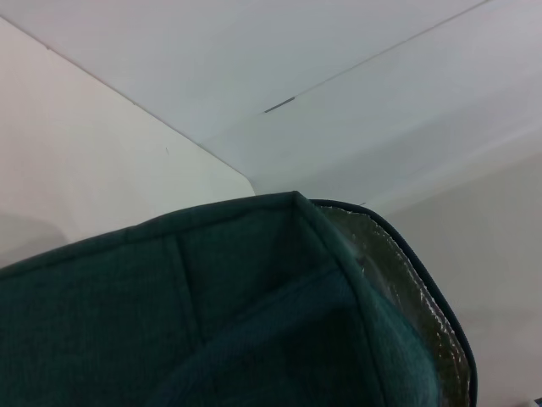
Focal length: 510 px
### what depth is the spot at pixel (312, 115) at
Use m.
0.711 m

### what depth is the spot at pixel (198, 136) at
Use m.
0.671 m

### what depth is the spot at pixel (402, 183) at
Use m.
1.207 m

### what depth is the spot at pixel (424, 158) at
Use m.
1.069 m

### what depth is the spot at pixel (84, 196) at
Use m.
0.395 m

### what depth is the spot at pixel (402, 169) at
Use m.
1.089 m

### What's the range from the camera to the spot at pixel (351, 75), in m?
0.633 m

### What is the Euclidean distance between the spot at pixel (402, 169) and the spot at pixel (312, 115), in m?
0.441 m

